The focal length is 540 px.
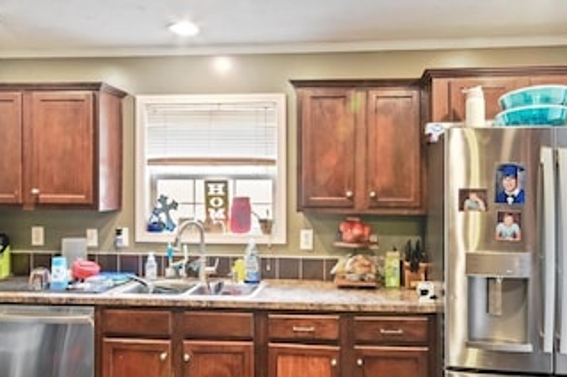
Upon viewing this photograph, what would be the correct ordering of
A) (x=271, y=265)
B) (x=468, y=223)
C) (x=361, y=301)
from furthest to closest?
(x=271, y=265) > (x=361, y=301) > (x=468, y=223)

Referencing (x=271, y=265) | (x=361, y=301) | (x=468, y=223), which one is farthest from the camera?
(x=271, y=265)

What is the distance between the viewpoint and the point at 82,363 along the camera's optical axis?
121 inches

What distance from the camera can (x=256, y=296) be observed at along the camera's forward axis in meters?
3.09

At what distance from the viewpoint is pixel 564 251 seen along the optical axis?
2.32m

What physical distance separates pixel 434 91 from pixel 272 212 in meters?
1.34

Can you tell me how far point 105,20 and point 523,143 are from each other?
2405 millimetres

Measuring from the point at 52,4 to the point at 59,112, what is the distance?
789 millimetres

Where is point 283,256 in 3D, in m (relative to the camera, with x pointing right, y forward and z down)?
(0.01, 3.67, 0.47)

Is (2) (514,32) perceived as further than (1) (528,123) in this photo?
Yes

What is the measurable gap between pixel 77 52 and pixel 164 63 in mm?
630

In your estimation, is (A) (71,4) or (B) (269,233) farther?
(B) (269,233)

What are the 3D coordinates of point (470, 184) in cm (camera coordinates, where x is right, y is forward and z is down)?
(86, 244, -2)

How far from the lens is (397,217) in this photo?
11.6 feet

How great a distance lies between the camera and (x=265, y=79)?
3.74 meters

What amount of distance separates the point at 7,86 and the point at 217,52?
136cm

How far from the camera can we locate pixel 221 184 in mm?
3809

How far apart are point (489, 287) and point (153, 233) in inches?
91.8

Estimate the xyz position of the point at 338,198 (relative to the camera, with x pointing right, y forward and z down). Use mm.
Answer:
(352, 3370, 66)

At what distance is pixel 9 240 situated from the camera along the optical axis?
154 inches

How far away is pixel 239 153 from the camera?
3774mm

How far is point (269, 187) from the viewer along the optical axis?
3.75m

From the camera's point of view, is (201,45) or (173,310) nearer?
(173,310)
